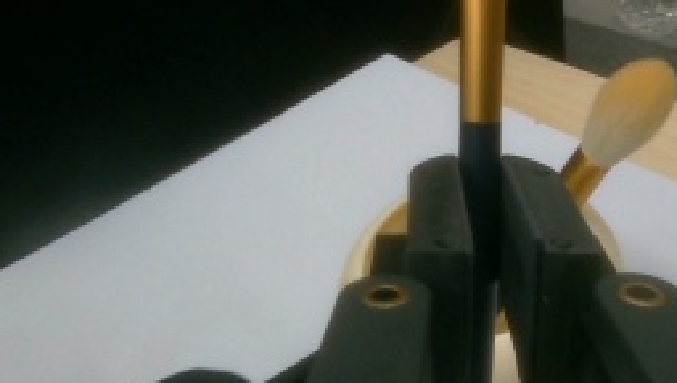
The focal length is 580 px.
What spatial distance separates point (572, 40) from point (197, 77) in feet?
4.586

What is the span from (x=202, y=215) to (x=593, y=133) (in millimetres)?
320

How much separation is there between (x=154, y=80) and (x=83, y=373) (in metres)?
0.414

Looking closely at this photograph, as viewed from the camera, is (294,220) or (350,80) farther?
(350,80)

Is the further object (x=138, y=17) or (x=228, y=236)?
(x=138, y=17)

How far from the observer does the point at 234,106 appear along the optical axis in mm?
769

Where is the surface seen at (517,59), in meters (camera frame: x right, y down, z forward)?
(0.163, -0.121, 0.505)

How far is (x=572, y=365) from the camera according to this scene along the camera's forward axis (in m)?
0.072

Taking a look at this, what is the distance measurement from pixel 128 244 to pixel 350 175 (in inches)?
6.50

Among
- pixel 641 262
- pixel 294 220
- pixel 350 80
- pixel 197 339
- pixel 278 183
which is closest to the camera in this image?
pixel 641 262

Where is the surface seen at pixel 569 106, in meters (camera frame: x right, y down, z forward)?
(0.186, -0.068, 0.439)

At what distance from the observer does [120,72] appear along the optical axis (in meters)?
0.666

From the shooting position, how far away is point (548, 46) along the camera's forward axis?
146.7cm

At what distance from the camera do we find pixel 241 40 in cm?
74.5

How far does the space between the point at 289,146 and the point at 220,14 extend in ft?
1.042

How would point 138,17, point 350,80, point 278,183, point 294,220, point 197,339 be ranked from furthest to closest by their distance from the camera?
point 138,17, point 350,80, point 278,183, point 294,220, point 197,339

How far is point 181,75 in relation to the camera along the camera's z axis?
71.0 cm

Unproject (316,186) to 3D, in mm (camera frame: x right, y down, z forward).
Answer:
(-15, -4, 422)

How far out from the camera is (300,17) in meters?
0.788

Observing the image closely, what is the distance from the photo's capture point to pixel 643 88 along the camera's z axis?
0.534 ft

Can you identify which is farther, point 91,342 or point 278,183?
point 278,183

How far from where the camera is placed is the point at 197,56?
2.343 ft

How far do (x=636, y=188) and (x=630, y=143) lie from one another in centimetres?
18.2
